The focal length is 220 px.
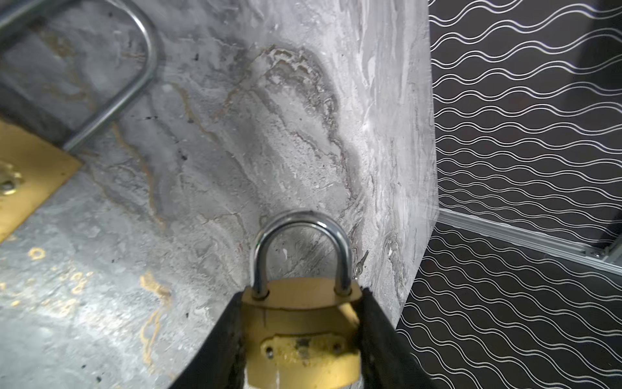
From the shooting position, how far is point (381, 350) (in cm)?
7.1

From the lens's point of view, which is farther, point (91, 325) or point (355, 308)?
point (91, 325)

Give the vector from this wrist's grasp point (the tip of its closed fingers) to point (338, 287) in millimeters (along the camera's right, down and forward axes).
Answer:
(13, -13, -11)

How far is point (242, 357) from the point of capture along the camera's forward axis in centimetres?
8.0

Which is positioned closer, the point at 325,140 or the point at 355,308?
the point at 355,308

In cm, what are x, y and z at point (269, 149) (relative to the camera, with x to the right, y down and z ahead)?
(-3.3, -2.8, 19.6)

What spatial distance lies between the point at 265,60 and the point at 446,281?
82.1cm

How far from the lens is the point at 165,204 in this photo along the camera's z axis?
144mm

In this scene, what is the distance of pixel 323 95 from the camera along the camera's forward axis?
0.770 feet

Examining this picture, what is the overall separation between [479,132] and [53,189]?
72.0 centimetres

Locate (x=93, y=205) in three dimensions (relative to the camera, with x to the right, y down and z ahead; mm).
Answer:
(-116, 12, 119)

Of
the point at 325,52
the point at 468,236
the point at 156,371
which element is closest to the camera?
the point at 156,371

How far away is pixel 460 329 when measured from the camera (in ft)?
2.024

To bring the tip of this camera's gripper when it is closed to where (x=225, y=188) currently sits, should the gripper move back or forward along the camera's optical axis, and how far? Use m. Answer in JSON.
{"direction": "forward", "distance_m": 0.078}

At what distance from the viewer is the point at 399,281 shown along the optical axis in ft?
1.894

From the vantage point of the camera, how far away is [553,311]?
56.5cm

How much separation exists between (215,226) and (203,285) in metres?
0.046

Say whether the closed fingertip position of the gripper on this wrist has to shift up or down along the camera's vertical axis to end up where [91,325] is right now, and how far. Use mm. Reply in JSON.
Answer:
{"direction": "down", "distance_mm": 28}

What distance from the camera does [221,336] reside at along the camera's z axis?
0.069 metres

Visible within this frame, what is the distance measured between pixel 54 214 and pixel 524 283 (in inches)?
37.17

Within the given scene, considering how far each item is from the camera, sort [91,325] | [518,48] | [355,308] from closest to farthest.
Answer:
[355,308], [91,325], [518,48]

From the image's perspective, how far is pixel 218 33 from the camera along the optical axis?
14.8 centimetres

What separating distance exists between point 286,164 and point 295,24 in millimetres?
116

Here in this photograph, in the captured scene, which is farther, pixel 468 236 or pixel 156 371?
pixel 468 236

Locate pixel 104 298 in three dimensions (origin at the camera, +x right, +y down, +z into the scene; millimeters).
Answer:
(-120, 65, 130)

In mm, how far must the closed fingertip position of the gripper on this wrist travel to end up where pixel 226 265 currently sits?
115

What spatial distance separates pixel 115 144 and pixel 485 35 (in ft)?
1.918
